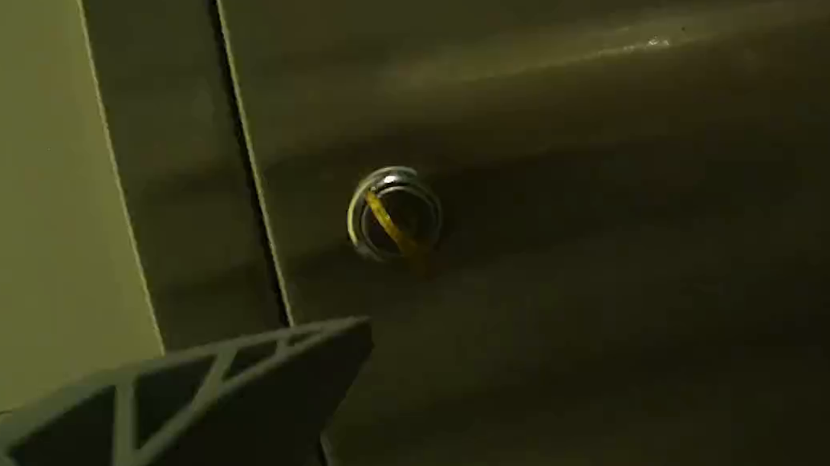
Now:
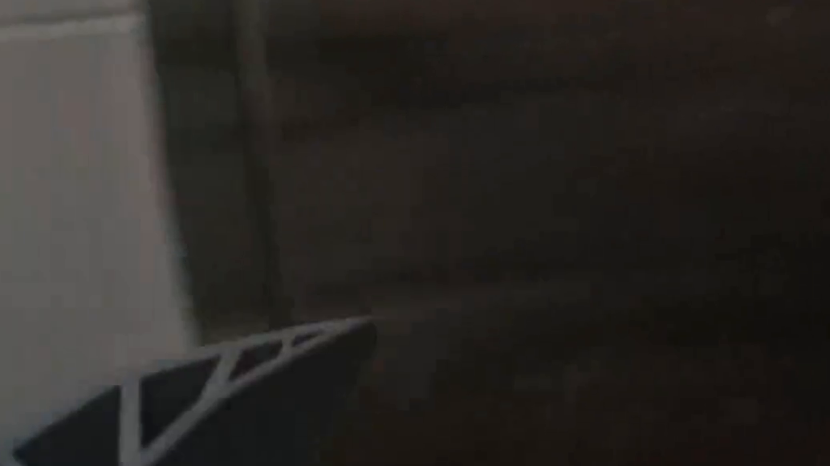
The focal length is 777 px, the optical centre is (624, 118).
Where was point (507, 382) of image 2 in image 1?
out of view
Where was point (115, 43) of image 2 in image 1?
hidden
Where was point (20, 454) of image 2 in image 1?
on the gripper
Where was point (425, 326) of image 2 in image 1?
out of view
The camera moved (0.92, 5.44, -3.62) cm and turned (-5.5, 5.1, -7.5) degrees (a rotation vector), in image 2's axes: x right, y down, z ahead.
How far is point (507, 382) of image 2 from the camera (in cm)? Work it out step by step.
Same point in image 1: out of view, so can't triangulate
Estimated depth ≈ 24.5 cm
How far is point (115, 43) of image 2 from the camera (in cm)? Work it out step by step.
Same point in image 1: hidden, so can't triangulate
Estimated depth ≈ 18.4 cm
